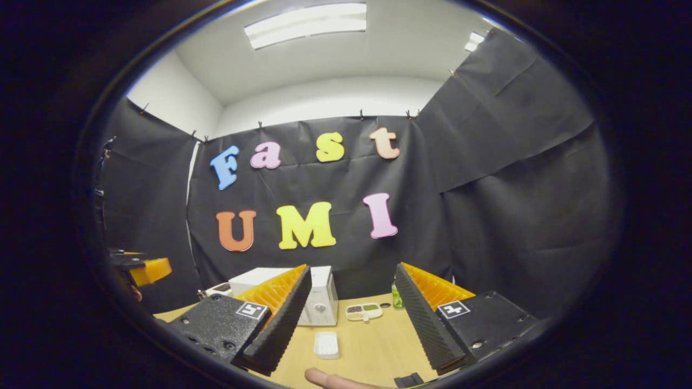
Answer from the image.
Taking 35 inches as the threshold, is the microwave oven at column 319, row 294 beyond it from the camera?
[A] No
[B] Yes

A

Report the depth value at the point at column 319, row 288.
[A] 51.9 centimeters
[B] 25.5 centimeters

A

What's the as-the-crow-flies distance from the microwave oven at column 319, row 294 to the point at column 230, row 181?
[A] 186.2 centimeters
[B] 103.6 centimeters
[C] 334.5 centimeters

B

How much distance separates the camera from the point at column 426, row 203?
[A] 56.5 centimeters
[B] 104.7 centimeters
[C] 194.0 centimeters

B

